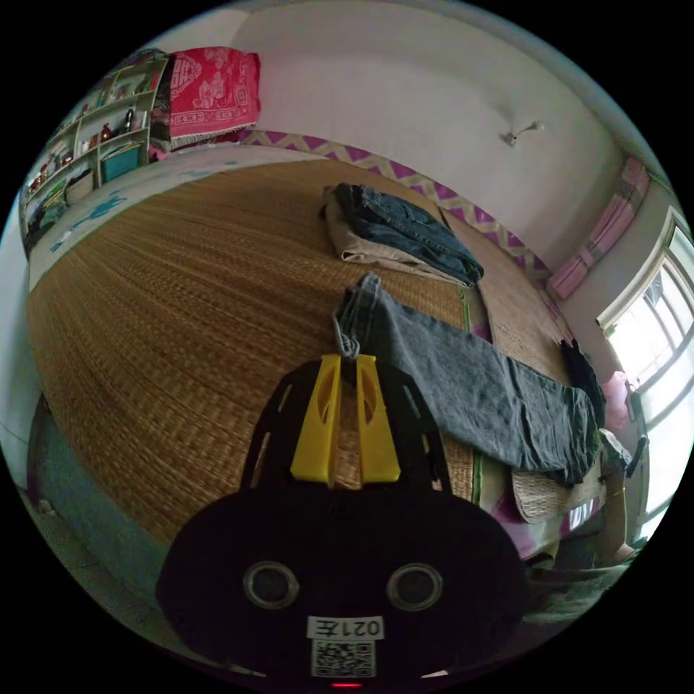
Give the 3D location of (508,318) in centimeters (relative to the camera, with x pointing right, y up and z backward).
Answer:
(51.3, 11.3, -53.8)

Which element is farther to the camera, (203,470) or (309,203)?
(309,203)

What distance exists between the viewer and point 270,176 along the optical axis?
562 millimetres

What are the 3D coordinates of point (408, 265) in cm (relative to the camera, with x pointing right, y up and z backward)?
(12.3, 18.6, -40.1)

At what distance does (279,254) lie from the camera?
0.314 meters

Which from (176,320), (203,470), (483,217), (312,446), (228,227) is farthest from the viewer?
(483,217)

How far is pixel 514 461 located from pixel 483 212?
6.333ft

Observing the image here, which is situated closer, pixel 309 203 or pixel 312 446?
pixel 312 446

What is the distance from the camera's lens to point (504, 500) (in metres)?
0.223

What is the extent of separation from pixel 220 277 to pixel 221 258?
0.053 m

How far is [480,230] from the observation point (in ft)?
4.556

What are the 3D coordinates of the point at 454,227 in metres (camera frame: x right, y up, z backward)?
(0.623, 0.754, -0.992)

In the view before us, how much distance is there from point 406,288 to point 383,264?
6.4 centimetres

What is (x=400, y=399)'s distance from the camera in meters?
0.090

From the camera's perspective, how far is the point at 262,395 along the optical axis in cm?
18.9

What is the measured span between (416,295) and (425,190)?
161.4cm

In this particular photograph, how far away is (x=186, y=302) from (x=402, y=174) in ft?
6.033

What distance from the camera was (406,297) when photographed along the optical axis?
0.362 metres

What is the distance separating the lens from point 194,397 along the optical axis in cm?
16.1

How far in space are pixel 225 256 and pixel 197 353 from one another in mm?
184

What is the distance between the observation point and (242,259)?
282 mm

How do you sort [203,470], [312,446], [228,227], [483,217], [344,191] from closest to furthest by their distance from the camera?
1. [312,446]
2. [203,470]
3. [228,227]
4. [344,191]
5. [483,217]
